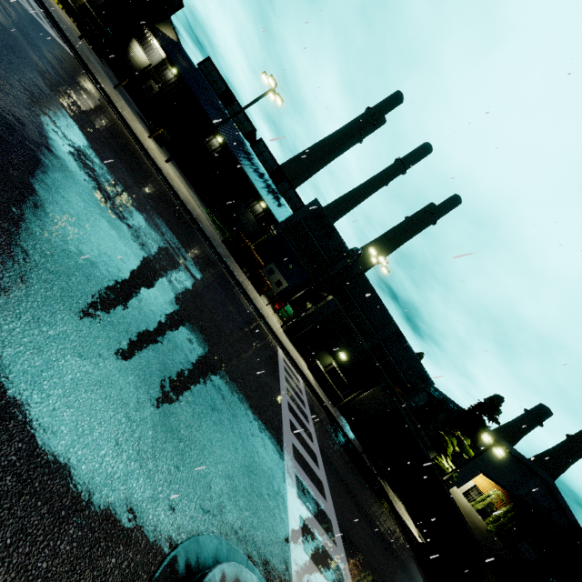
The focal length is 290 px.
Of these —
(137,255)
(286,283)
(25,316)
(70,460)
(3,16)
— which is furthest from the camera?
(286,283)

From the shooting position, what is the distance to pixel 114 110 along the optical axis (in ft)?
55.4

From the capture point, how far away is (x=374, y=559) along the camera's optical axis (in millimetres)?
9773

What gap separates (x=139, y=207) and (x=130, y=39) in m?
33.1

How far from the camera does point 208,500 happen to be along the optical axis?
172 inches

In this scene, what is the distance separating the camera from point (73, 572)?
2.41m

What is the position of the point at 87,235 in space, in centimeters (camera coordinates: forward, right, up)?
(588, -411, 111)

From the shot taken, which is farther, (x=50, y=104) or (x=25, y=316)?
(x=50, y=104)

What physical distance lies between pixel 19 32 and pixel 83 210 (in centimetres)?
937

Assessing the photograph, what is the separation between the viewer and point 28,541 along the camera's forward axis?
228 cm

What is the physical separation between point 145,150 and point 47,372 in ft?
59.0

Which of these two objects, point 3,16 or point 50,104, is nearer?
point 50,104

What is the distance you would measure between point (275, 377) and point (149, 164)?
14.2m

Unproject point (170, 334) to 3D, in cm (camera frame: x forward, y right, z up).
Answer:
(651, -269, -97)

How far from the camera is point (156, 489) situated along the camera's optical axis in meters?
3.66

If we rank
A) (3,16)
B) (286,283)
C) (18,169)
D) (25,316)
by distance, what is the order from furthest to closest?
(286,283), (3,16), (18,169), (25,316)

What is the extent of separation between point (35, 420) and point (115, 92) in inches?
1014

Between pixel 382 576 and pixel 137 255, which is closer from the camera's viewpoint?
pixel 137 255

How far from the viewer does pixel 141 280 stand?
6.84 m

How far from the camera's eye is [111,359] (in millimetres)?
4336

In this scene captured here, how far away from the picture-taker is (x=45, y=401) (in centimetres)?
307

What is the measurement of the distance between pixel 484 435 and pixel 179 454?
32.0 m

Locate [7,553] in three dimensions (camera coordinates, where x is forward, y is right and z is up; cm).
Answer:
(214, -208, -193)
